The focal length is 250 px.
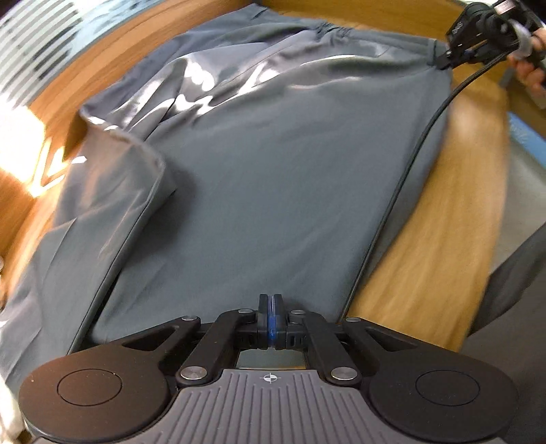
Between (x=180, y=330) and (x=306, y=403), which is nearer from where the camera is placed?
(x=306, y=403)

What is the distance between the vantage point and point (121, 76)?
1.029 feet

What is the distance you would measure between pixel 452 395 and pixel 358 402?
24mm

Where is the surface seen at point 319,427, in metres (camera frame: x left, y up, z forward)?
(-0.008, -0.037, 0.038)

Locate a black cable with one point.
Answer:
(394, 194)

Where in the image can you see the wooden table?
(430, 239)

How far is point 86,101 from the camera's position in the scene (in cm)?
28.0

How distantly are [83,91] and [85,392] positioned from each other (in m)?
0.436

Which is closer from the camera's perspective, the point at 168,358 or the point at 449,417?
the point at 449,417

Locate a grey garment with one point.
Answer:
(259, 178)

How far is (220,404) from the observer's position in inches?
1.71

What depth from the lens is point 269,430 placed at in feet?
0.123

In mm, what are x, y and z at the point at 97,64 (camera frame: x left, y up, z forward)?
(283, 267, 263)

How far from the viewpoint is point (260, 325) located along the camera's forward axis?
9.9 cm

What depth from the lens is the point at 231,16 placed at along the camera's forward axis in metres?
0.371

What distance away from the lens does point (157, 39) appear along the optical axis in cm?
32.1

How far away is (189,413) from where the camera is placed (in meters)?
0.040

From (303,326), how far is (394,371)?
4.5 centimetres

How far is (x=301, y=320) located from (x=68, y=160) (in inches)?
17.35

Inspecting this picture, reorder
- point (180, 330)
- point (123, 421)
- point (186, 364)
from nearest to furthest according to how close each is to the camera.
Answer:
point (123, 421)
point (186, 364)
point (180, 330)
